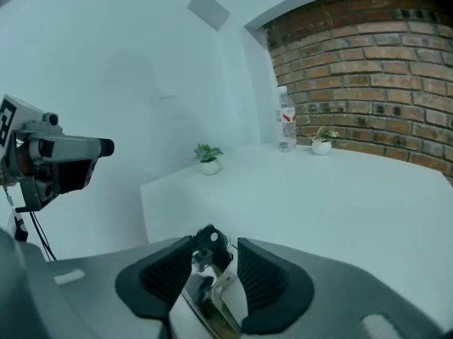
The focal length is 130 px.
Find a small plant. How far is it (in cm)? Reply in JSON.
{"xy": [207, 153], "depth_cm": 35.4}
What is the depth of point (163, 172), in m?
0.551
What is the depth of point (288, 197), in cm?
21.2
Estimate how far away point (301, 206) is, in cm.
18.2
